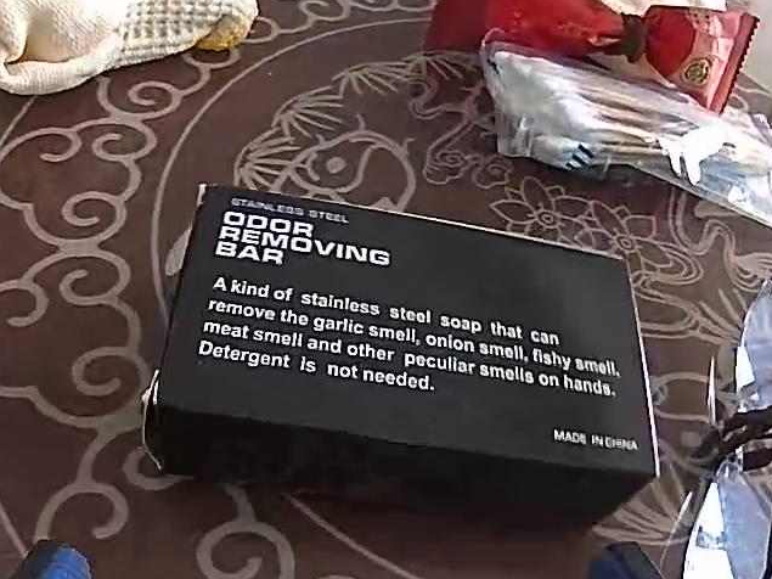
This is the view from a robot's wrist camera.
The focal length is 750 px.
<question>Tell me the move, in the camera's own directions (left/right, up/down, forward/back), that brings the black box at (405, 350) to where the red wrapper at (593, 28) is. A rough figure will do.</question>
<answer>Right by 79 millimetres, up by 115 millimetres and forward by 89 millimetres</answer>
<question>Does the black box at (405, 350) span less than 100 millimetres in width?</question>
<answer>Yep</answer>
